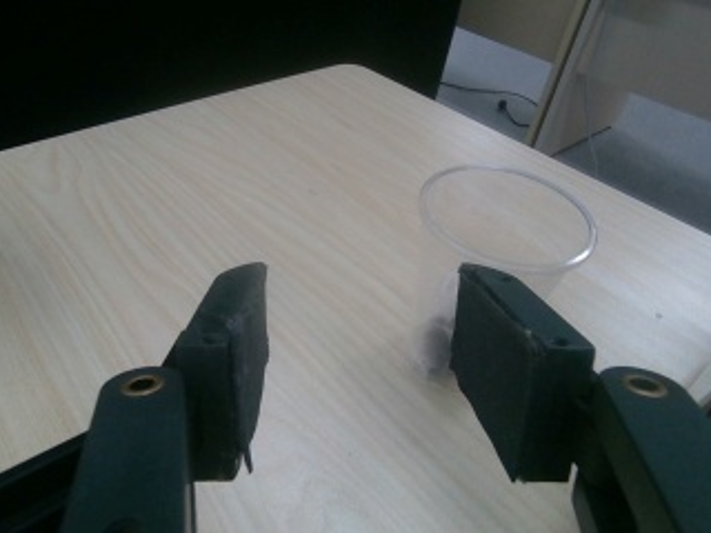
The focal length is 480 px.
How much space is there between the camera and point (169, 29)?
69.0 centimetres

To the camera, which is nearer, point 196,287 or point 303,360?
point 303,360

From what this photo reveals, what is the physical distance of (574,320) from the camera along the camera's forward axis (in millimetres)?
293

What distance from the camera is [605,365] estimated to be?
27.1 centimetres

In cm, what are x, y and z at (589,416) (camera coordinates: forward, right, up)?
(7.1, 3.3, -2.1)

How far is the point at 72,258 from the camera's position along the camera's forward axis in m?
0.29

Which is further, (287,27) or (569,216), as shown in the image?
(287,27)

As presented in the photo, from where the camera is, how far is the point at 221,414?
7.3cm

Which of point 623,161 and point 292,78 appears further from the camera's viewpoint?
point 623,161

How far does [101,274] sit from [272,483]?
0.17m

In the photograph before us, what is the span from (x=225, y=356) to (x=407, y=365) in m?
0.20

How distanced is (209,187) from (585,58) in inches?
56.37

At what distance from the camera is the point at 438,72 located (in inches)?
47.68

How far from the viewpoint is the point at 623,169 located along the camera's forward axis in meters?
1.71

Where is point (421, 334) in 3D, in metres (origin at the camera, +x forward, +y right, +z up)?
(0.243, 0.032, -0.034)

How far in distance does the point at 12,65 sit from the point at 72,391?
552 mm

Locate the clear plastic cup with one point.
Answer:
(507,223)

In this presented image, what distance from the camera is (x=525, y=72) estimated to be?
89.85 inches
